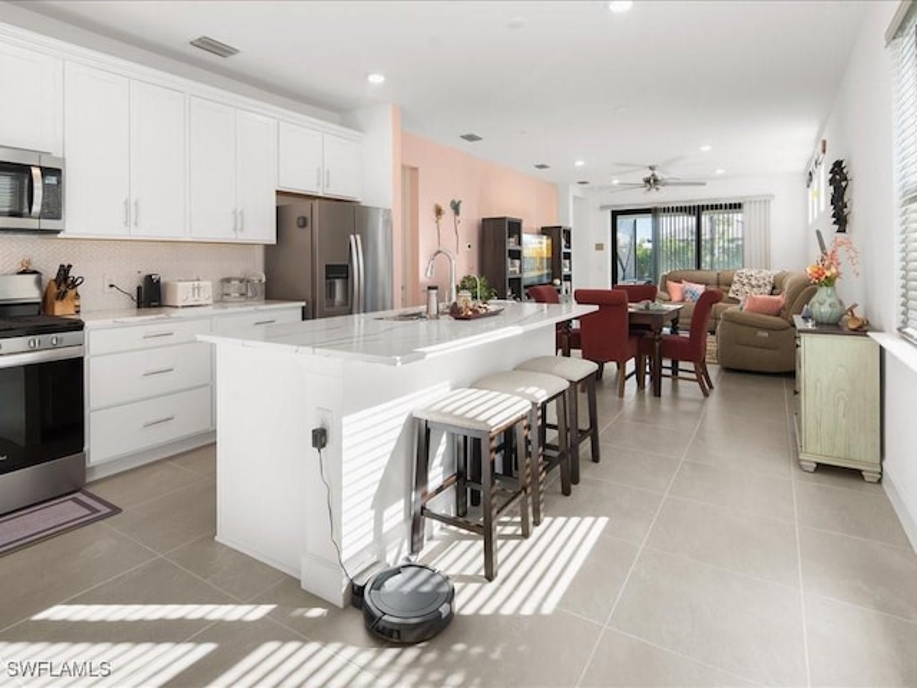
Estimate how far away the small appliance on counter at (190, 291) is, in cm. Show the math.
Edges: (162, 294), (213, 292)
True size ≈ 35.9 cm
Apparent size = sqrt((213 - 162)^2 + (294 - 292)^2) = 51 px
Focal length ≈ 570 px
Depth = focal length * true size / apparent size = 570 * 35.9 / 51 = 401.2 cm
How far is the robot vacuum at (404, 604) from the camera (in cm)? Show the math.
Edges: (354, 592), (455, 592)
True size ≈ 33.8 cm
Apparent size = 455 - 354 = 101 px
Depth = focal length * true size / apparent size = 570 * 33.8 / 101 = 190.8 cm
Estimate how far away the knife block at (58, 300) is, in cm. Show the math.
Edges: (43, 298), (80, 298)
True size ≈ 21.5 cm
Apparent size = 80 - 43 = 37 px
Depth = focal length * true size / apparent size = 570 * 21.5 / 37 = 331.2 cm
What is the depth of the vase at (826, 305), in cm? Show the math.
Edges: (825, 285), (825, 325)
True size ≈ 24.4 cm
Apparent size = 325 - 285 = 40 px
Depth = focal length * true size / apparent size = 570 * 24.4 / 40 = 347.7 cm
